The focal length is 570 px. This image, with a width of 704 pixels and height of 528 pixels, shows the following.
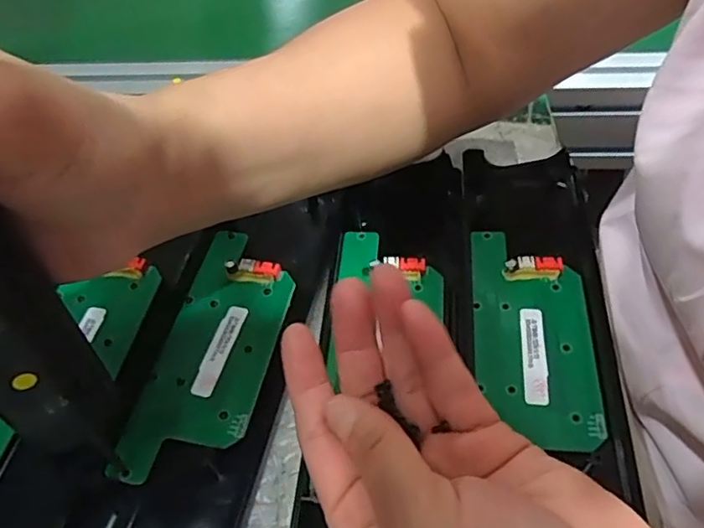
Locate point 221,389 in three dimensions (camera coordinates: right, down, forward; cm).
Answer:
(-6.1, 5.9, 26.9)

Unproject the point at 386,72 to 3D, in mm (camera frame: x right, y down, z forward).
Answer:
(16, -85, 256)

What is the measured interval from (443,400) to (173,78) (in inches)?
14.43

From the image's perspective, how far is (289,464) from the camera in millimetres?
258

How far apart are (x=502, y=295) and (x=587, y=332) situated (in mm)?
43

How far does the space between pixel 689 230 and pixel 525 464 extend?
0.088 meters

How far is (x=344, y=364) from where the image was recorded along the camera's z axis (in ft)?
0.654

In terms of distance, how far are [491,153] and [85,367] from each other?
0.271 m

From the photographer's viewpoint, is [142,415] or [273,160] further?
[142,415]

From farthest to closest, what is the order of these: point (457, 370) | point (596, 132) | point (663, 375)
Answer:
point (596, 132) > point (663, 375) > point (457, 370)

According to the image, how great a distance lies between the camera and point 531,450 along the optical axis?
18.6 centimetres

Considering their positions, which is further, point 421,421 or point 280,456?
point 280,456

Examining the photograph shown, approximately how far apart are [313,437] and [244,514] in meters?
0.080

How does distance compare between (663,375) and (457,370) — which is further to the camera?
(663,375)

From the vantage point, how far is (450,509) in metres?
0.148

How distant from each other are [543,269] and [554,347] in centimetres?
4.2

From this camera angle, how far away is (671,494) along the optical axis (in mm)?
294

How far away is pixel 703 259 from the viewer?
0.170 metres

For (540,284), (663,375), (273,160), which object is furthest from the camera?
(540,284)

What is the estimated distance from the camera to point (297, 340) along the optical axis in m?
0.204

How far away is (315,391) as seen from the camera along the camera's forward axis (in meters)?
0.198

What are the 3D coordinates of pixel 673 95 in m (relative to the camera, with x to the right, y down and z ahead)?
(0.109, -0.057, 0.195)

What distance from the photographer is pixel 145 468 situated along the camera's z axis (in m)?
0.250
